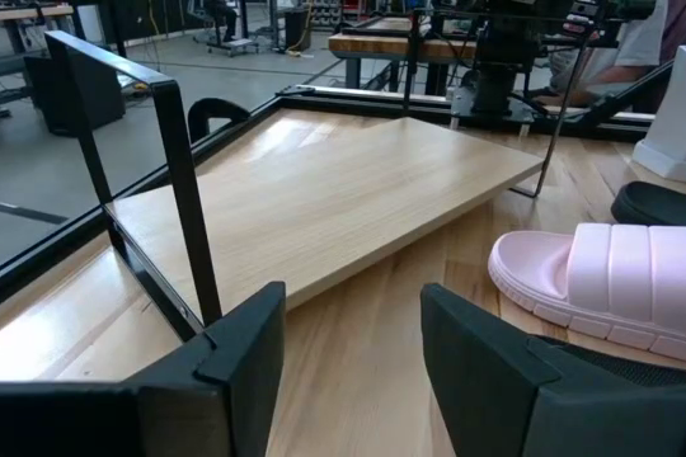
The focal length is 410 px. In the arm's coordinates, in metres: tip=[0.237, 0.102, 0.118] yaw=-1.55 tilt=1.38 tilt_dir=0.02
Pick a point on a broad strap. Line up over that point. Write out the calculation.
Broad strap: at (633, 262)
Where the gripper would land: below the image
Offset right in the image ≈ 0.194 m
Offset up in the image ≈ 0.136 m
Image right, in the arm's axes = (cos(yaw), sin(yaw)) = (cos(-1.55), sin(-1.55)) = (0.021, -1.000)
Image up, in the arm's axes = (-sin(yaw), cos(yaw)) = (1.000, 0.021)
Move = offset right × image right + offset up × image up = 0.194 × (0.021, -1.000) + 0.136 × (1.000, 0.021) = (0.140, -0.191) m
Target = tip + move = (0.237, 0.102) + (0.140, -0.191) = (0.377, -0.089) m
Distance to move = √(0.140² + (-0.191)²) = 0.237 m
Already lined up (within 0.02 m)? 0.237 ≥ 0.02, so no
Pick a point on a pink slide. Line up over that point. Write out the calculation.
Pink slide: at (616, 281)
Where the gripper would land: below the image
Offset right in the image ≈ 0.184 m
Offset up in the image ≈ 0.129 m
Image right, in the arm's axes = (cos(yaw), sin(yaw)) = (cos(-1.55), sin(-1.55)) = (0.021, -1.000)
Image up, in the arm's axes = (-sin(yaw), cos(yaw)) = (1.000, 0.021)
Move = offset right × image right + offset up × image up = 0.184 × (0.021, -1.000) + 0.129 × (1.000, 0.021) = (0.133, -0.181) m
Target = tip + move = (0.237, 0.102) + (0.133, -0.181) = (0.370, -0.079) m
Distance to move = √(0.133² + (-0.181)²) = 0.225 m
Already lined up (within 0.02 m)? 0.225 ≥ 0.02, so no
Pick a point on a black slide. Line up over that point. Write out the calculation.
Black slide: at (647, 205)
Where the gripper would land: below the image
Offset right in the image ≈ 0.306 m
Offset up in the image ≈ 0.270 m
Image right, in the arm's axes = (cos(yaw), sin(yaw)) = (cos(-1.55), sin(-1.55)) = (0.021, -1.000)
Image up, in the arm's axes = (-sin(yaw), cos(yaw)) = (1.000, 0.021)
Move = offset right × image right + offset up × image up = 0.306 × (0.021, -1.000) + 0.270 × (1.000, 0.021) = (0.276, -0.300) m
Target = tip + move = (0.237, 0.102) + (0.276, -0.300) = (0.513, -0.198) m
Distance to move = √(0.276² + (-0.300)²) = 0.408 m
Already lined up (within 0.02 m)? 0.408 ≥ 0.02, so no
